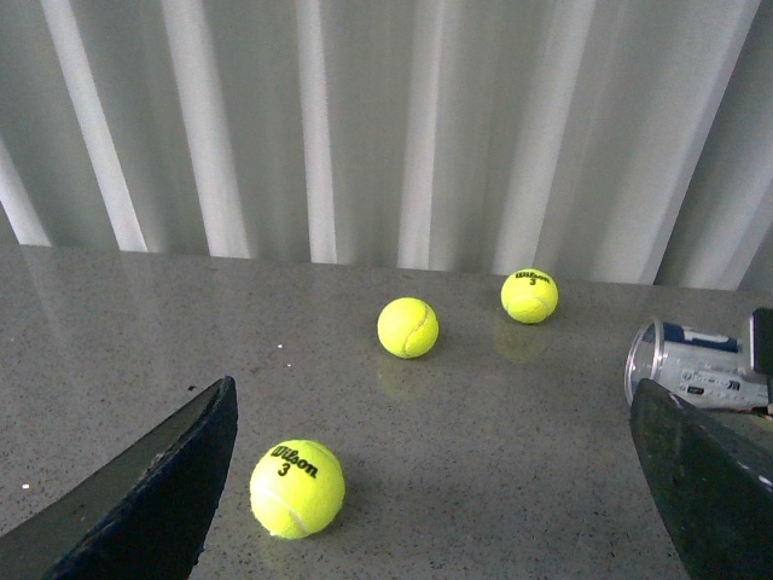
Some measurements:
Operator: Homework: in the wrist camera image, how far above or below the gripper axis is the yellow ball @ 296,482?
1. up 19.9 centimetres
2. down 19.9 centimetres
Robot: 2. down 19.9 centimetres
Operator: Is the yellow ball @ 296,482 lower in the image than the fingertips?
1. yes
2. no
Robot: 1. yes
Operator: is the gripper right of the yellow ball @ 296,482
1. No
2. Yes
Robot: 2. Yes
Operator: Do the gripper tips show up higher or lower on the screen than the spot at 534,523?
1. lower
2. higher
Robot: 2. higher
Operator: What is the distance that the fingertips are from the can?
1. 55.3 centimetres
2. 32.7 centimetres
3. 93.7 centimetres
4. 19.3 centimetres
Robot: 2. 32.7 centimetres
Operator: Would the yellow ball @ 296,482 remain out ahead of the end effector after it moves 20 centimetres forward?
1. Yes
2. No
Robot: 2. No
